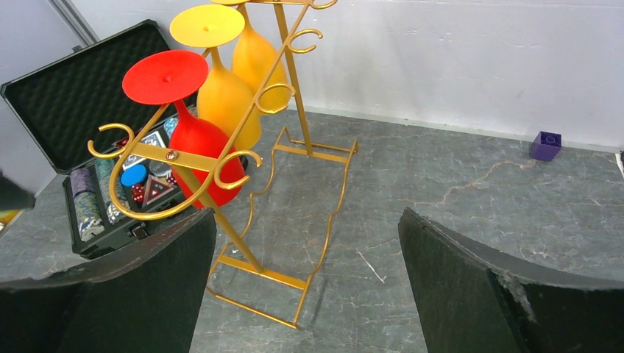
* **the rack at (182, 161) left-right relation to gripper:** Left.
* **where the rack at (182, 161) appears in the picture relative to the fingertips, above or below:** Above.
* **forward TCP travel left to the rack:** 7.6 centimeters.
